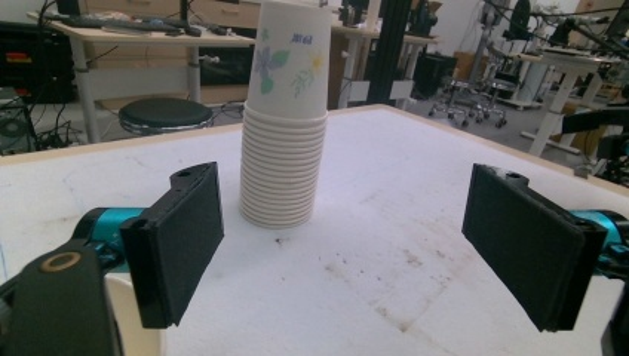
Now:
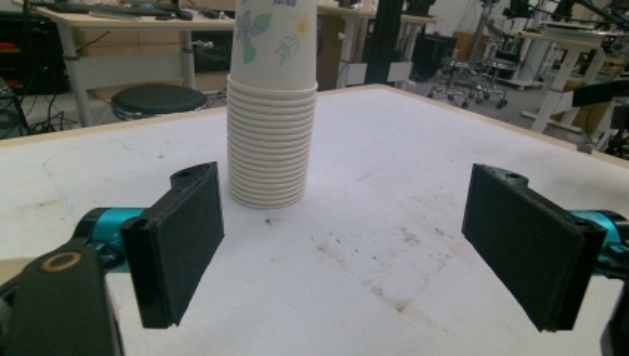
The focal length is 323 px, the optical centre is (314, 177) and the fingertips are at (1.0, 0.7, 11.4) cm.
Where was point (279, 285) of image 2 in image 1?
[289, 303]
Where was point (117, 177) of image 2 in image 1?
[134, 194]
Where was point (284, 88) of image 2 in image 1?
[297, 117]
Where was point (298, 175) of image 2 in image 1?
[307, 197]
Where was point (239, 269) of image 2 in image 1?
[252, 286]
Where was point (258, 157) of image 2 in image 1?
[270, 180]
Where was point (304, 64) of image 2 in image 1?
[317, 95]
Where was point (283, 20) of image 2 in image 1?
[299, 56]
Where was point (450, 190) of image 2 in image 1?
[450, 213]
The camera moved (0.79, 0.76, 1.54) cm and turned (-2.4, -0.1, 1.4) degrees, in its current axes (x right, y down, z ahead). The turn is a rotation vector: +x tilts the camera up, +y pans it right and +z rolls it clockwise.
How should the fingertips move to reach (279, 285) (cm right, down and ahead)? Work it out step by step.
In image 1: (289, 303)
Lens distortion: small
Corrected for the turn = (289, 303) rotated by (2.4, 0.1, -1.4) degrees = (293, 288)
Parallax in x = 293 - 279 = 14 px
Pixels from centre = 293 - 314 = -21 px
Depth = (focal length × move right - pixels from centre × move ahead) / parallax = (323 × 0.79 - (-21) × 1.54) / 14 = (255.17 - (-32.34)) / 14 = 287.51 / 14 = 20.5 cm
Right of the camera = (x - centre x) × depth / focal length = (279 - 314) × 20.5 / 323 = -2.2 cm
Down from the camera = (y - centre y) × depth / focal length = (285 - 177) × 20.5 / 323 = 6.9 cm
Offset = (right, down, depth) - fingertips = (-2.2, 6.9, 20.5) - (1.0, 0.7, 11.4) = (-3.2, 6.2, 9.1) cm
Between the fingers? no
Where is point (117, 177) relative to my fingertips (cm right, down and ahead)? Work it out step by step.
In image 1: (134, 194)
Lens distortion: small
Corrected for the turn = (134, 194) rotated by (2.4, 0.1, -1.4) degrees = (135, 185)
Parallax in x = 135 - 117 = 18 px
Pixels from centre = 135 - 314 = -179 px
Depth = (focal length × move right - pixels from centre × move ahead) / parallax = (323 × 0.79 - (-179) × 1.54) / 18 = (255.17 - (-275.66)) / 18 = 530.83 / 18 = 29.5 cm
Right of the camera = (x - centre x) × depth / focal length = (117 - 314) × 29.5 / 323 = -18.0 cm
Down from the camera = (y - centre y) × depth / focal length = (177 - 177) × 29.5 / 323 = 0.0 cm
Offset = (right, down, depth) - fingertips = (-18.0, 0.0, 29.5) - (1.0, 0.7, 11.4) = (-19.0, -0.7, 18.1) cm
Between the fingers? no
